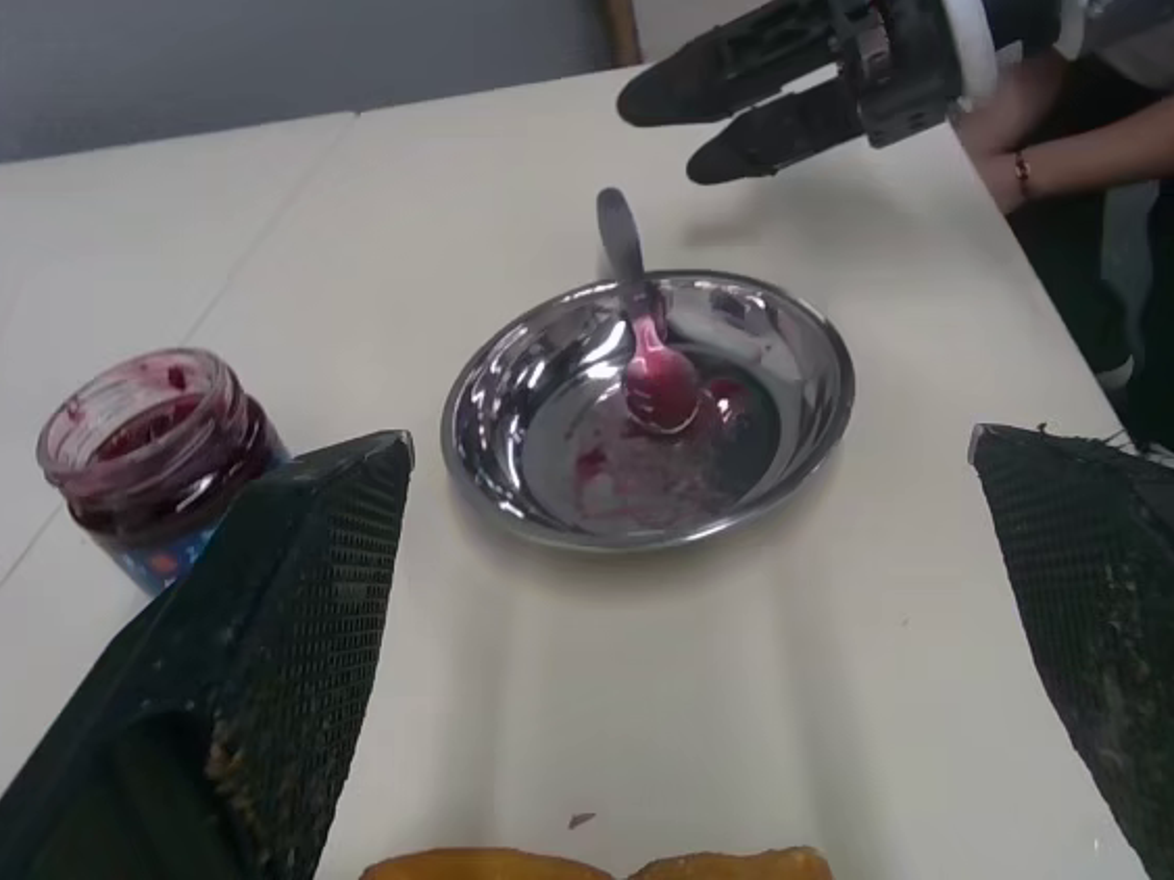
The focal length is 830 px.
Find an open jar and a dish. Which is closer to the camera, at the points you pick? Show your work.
Open jar: at (149, 453), depth ~ 21.3 cm
Dish: at (797, 403), depth ~ 28.3 cm
Comparison: 21.3 < 28.3
Closer to the camera: open jar
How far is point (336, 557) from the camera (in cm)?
7.7
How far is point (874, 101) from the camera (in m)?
0.277
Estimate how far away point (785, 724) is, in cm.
21.1
